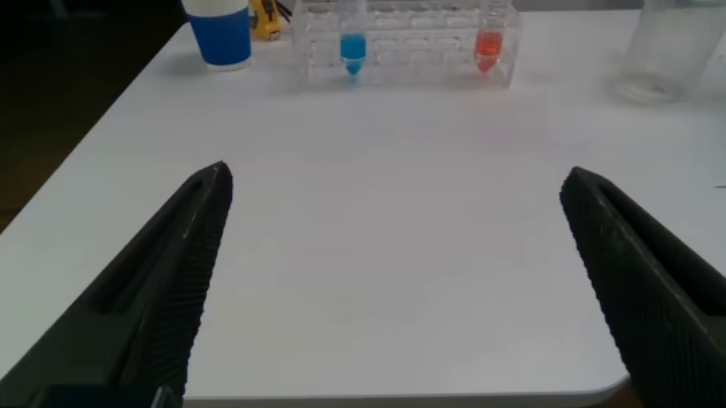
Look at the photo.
depth of the spot at pixel (698,381)
(in inches) -> Looks like 2.7 inches.
How much distance separates the camera from the spot at pixel (214,104)? (in inches) -> Its depth is about 18.1 inches.
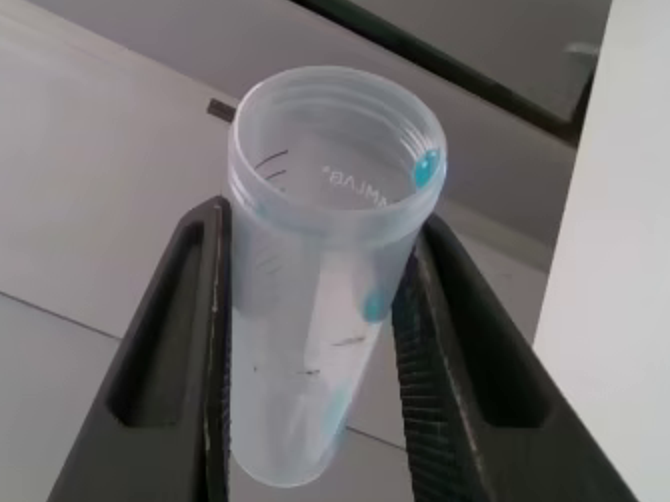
depth of the spot at pixel (279,9)
(in inches) -> Looks like 39.1 inches.
How much distance separates the camera from the spot at pixel (529,185)? (in inches) -> Its depth is about 46.1 inches.
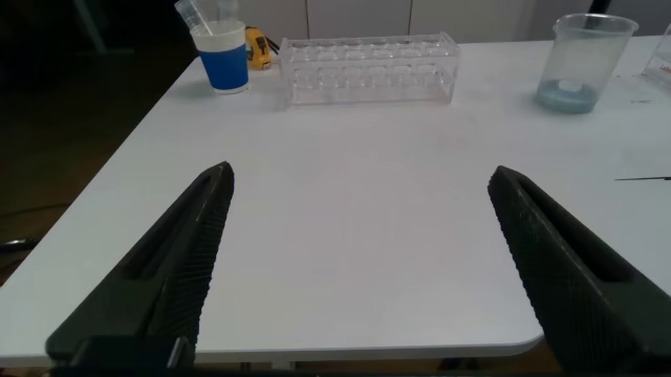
depth of the spot at pixel (56,173)
(in inches) -> Looks like 66.1 inches.
How much distance separates the camera from the spot at pixel (372,28)? (in inches) -> Its depth is about 52.1 inches.
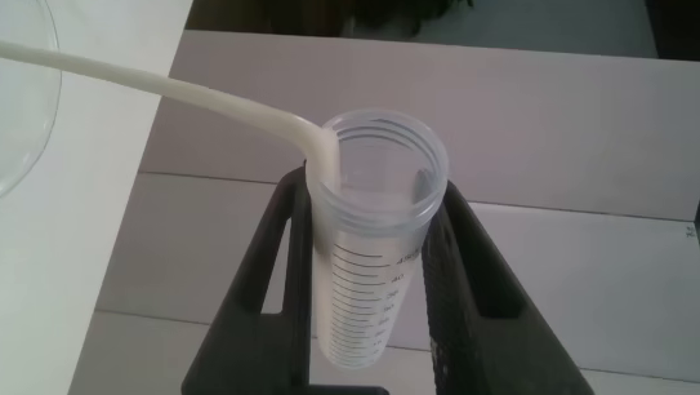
depth of the spot at pixel (284,160)
(in inches) -> Looks like 45.2 inches.
How much distance separates the camera from the spot at pixel (224,287)? (in inches) -> Its depth is about 40.7 inches.
